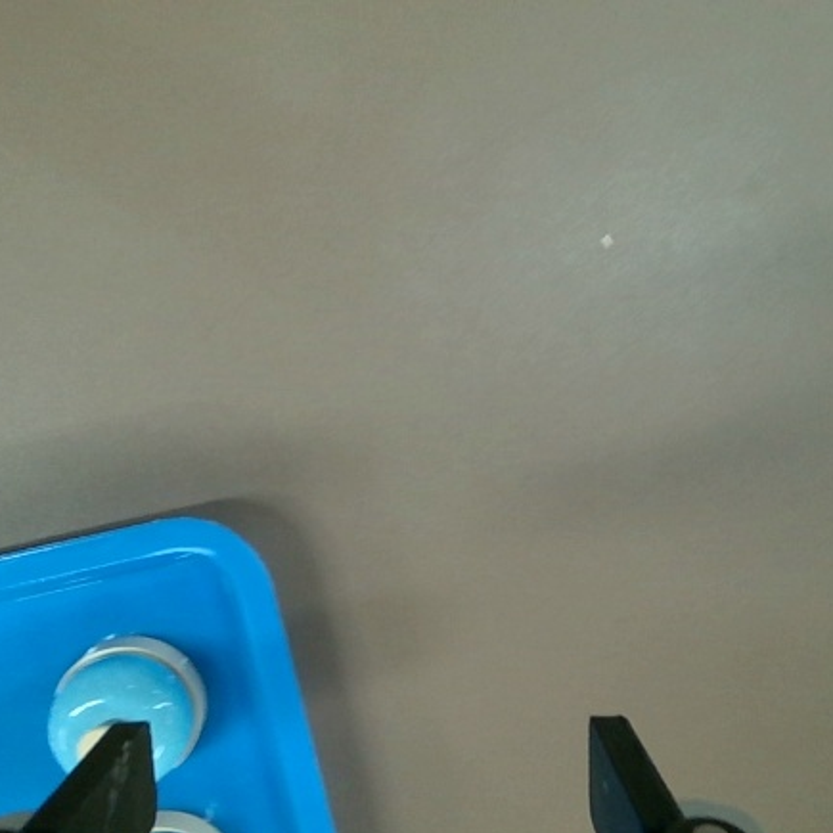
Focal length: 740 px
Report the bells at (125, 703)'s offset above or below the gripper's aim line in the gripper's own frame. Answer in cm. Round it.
5 cm down
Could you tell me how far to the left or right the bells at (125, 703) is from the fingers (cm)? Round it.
11 cm left
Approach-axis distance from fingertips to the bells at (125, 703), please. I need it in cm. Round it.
~13 cm
